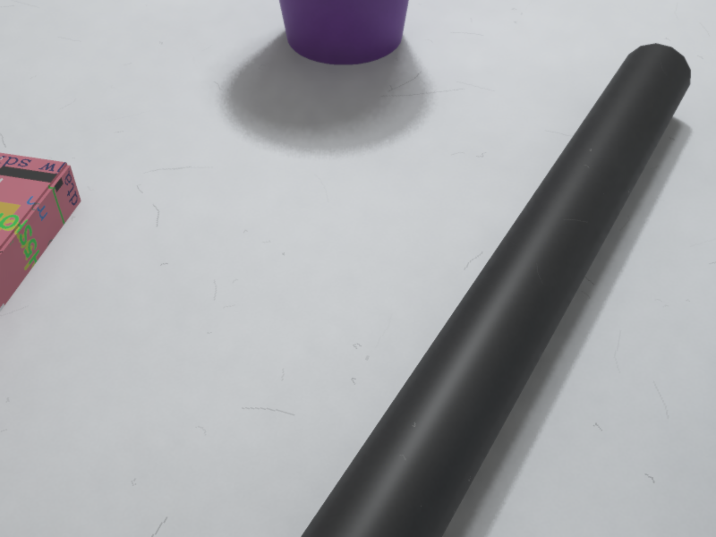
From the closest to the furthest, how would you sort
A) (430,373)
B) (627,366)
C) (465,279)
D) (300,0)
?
(430,373)
(627,366)
(465,279)
(300,0)

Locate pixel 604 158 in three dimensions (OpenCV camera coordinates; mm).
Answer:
(73, -33, 248)

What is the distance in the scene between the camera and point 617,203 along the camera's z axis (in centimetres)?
24.5

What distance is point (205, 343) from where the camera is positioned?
0.755 feet

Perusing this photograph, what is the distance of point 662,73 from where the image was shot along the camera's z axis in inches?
11.15

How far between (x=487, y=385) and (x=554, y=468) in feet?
0.100

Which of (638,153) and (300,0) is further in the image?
(300,0)

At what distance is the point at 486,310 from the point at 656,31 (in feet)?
0.685

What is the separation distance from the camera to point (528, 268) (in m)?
0.214

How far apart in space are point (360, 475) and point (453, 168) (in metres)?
0.141

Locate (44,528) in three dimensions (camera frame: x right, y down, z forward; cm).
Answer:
(-7.2, 5.9, 19.0)

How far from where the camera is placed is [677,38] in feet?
1.147

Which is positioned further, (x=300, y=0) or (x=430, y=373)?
(x=300, y=0)

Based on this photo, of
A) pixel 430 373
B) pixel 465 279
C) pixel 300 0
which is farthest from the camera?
pixel 300 0

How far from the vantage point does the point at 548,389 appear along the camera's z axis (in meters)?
0.218

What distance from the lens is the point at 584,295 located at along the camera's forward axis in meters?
0.243

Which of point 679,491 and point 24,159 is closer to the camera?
point 679,491

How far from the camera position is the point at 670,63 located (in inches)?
11.36

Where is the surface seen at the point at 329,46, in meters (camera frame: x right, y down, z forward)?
(-0.011, -0.087, 0.329)

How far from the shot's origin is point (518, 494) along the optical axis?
19.6 centimetres

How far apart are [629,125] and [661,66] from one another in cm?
3.9

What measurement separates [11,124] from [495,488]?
219 millimetres

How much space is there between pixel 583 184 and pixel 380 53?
0.129m
